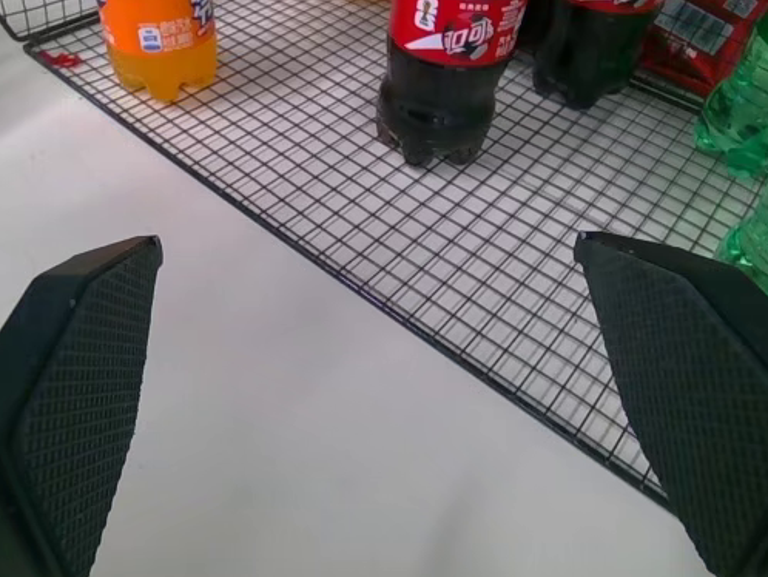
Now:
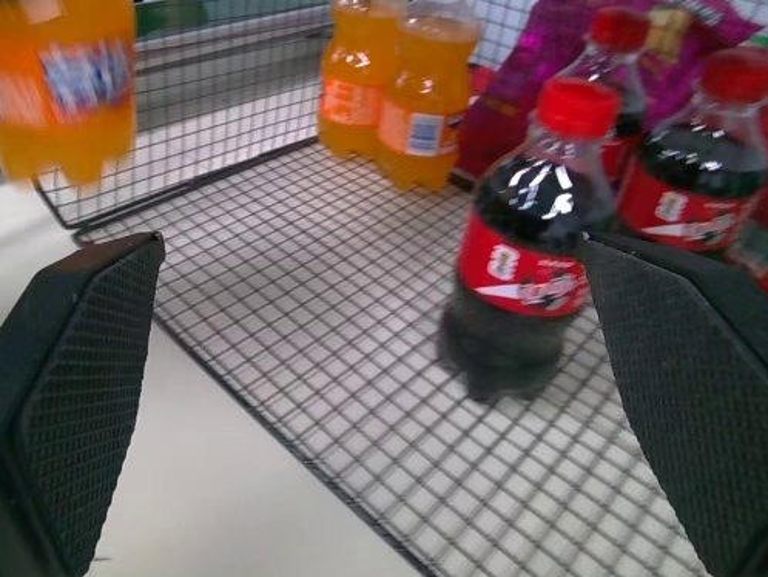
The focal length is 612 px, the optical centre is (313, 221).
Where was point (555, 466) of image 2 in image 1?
[483, 213]
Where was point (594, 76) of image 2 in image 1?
out of view
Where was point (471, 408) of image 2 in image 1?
[409, 172]
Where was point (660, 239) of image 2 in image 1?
[591, 6]
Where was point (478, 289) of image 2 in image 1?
[407, 45]
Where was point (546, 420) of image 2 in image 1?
[479, 180]
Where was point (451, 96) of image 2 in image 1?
out of view
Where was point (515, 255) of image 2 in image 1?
[436, 2]
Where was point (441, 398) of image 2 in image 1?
[383, 167]
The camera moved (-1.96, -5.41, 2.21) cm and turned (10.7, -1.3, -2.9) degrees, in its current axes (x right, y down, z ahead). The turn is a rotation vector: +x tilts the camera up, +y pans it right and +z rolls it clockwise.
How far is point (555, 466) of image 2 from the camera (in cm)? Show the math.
Match in image 1: (483, 213)
Lens distortion: small
Without the rotation = (483, 213) rotated by (-10.7, 1.3, 2.9) degrees = (498, 338)
Shift in y = 338 − 466 = -128 px
Pixels from centre = 338 − 221 = 117 px
Depth = (focal length × move down − pixels from centre × move ahead) ÷ shift = (612 × (-5.41) − 117 × 2.21) ÷ (-128) = (-3310.92 − 258.57) ÷ (-128) = -3569.49 ÷ (-128) = 27.9 cm
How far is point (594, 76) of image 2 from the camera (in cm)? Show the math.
Match in image 1: out of view, so can't triangulate
Estimated depth ≈ 32.9 cm
